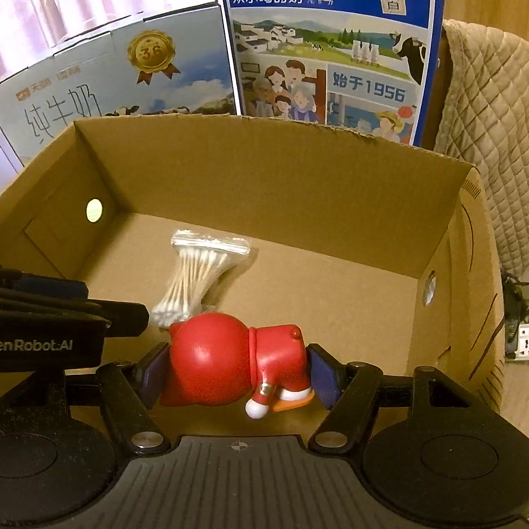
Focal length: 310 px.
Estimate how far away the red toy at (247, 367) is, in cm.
12.8
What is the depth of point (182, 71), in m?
0.261
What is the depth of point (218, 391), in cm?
11.8
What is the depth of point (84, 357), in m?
0.097
